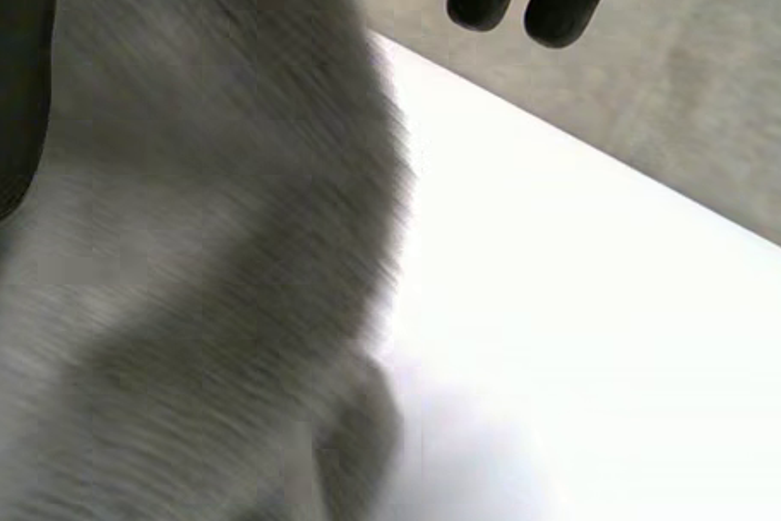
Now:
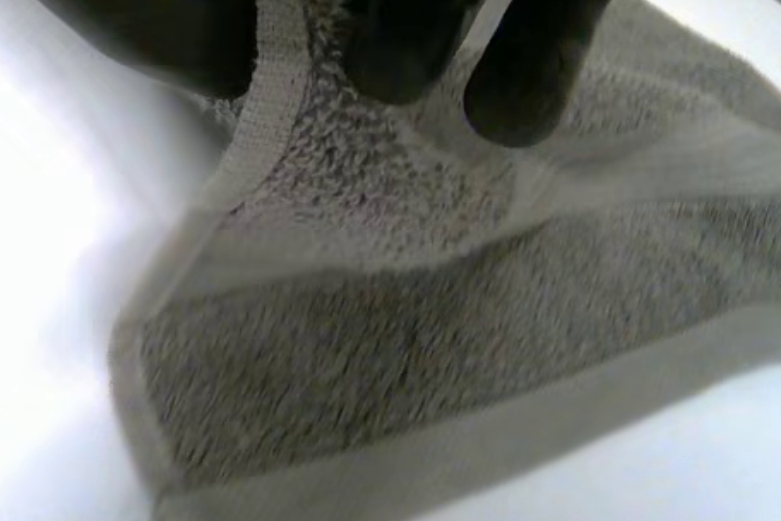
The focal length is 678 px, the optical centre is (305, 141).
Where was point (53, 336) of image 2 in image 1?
out of view
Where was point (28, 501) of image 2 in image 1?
out of view
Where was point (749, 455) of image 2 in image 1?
out of view
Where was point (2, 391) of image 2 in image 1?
out of view
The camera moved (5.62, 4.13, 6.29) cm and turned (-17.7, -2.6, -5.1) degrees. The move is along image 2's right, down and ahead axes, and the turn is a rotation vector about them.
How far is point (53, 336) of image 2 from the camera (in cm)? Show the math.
In image 1: out of view, so can't triangulate
Estimated depth ≈ 16.0 cm
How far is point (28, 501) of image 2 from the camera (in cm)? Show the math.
In image 1: out of view, so can't triangulate
Estimated depth ≈ 13.7 cm
